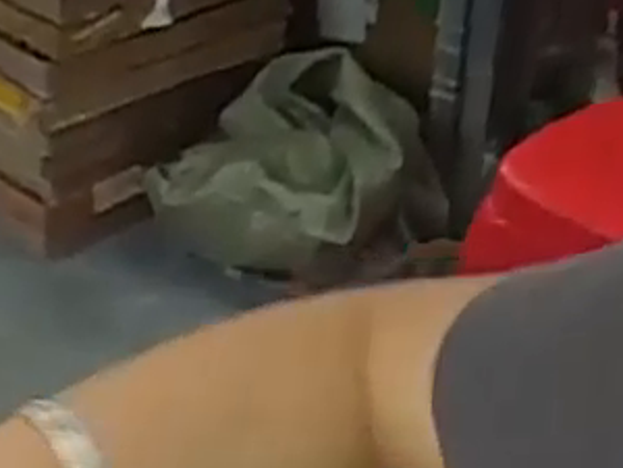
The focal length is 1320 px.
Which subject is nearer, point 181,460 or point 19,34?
point 181,460

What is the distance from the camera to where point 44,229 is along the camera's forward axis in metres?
1.984

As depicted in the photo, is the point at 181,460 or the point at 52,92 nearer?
the point at 181,460

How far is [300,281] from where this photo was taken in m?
1.804

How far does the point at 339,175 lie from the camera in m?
1.765

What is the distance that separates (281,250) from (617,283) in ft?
4.591

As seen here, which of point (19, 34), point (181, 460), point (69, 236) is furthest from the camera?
point (69, 236)

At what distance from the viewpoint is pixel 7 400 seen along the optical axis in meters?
1.686

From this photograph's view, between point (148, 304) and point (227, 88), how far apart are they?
1.130 ft

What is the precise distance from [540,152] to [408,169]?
43.8 centimetres

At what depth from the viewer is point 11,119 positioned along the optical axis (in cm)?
185.8

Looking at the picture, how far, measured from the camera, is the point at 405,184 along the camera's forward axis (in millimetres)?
1744

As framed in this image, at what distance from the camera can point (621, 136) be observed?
1325 mm

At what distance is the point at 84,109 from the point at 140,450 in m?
1.404

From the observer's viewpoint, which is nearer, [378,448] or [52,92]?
[378,448]

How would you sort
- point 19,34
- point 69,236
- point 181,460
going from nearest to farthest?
1. point 181,460
2. point 19,34
3. point 69,236

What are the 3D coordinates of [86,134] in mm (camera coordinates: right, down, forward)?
(-315, -140, 1837)

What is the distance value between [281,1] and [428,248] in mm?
425

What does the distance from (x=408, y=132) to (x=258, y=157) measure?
0.681 ft

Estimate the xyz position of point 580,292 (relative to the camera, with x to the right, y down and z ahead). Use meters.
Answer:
(0.074, 0.016, 0.376)

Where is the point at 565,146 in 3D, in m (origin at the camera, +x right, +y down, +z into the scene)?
(0.242, -0.083, 1.319)

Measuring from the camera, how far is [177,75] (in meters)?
1.860

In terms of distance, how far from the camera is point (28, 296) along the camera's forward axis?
1.804m
